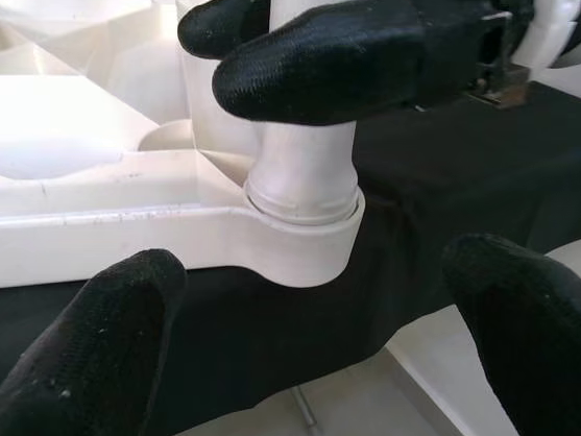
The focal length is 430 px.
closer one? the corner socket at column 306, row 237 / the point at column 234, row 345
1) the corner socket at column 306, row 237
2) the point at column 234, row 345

1

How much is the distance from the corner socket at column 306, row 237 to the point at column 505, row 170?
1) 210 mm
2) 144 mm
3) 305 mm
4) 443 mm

1

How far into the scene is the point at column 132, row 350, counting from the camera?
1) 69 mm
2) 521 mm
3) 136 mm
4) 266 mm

1

